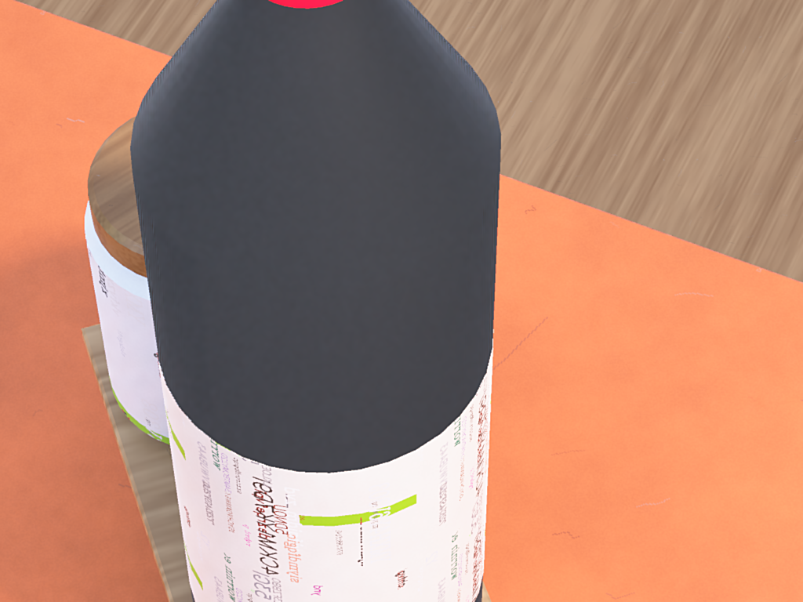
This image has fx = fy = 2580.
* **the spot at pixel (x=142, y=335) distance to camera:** 78.4 cm
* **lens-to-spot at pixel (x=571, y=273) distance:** 95.7 cm
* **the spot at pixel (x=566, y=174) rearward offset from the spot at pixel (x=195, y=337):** 154.6 cm
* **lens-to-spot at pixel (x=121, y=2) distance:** 228.3 cm
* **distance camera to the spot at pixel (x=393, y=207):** 58.1 cm
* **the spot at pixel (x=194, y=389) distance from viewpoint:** 64.1 cm
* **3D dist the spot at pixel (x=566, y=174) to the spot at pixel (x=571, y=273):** 121.5 cm
